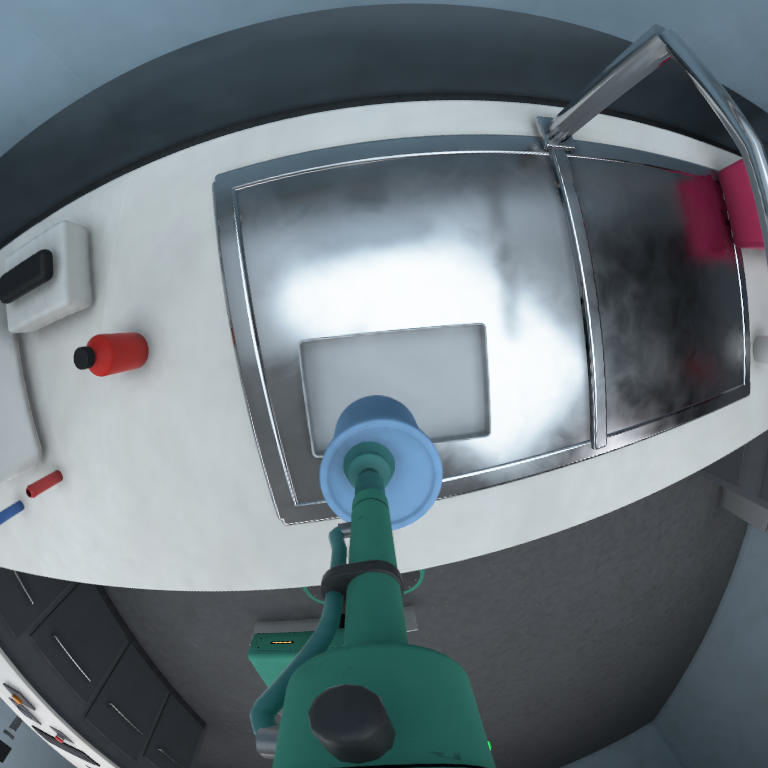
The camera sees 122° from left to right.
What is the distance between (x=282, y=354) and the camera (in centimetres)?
47.0

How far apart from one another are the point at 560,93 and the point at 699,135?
124.8 centimetres

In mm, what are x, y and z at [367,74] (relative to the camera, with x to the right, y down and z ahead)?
(-65, -1213, 1046)

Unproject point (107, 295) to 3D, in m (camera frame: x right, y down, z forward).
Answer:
(-0.434, -0.139, 0.437)

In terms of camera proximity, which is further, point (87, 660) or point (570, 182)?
point (87, 660)

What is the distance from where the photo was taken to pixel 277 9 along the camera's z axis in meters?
0.343

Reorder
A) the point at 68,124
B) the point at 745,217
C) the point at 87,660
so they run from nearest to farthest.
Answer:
the point at 745,217 → the point at 68,124 → the point at 87,660

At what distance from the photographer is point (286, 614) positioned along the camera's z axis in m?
1.563

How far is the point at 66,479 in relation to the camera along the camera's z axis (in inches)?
18.74

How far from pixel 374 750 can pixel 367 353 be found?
454 millimetres

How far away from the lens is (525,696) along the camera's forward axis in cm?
184.8

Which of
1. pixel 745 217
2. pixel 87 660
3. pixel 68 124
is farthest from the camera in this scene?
pixel 87 660

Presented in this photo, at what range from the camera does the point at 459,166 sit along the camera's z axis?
445 millimetres

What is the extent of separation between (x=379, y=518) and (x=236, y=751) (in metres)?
3.936

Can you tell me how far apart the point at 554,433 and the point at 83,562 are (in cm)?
94.6

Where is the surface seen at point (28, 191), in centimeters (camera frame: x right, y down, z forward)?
(-167.4, -90.6, 91.7)

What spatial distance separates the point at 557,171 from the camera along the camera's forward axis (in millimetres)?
442

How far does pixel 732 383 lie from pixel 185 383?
106.8 centimetres

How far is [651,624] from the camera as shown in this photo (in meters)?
1.849

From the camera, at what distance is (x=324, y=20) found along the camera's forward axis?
27.68 inches

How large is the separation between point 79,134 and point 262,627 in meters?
2.425

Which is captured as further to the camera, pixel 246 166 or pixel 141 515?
pixel 141 515

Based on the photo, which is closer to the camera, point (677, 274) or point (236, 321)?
point (236, 321)
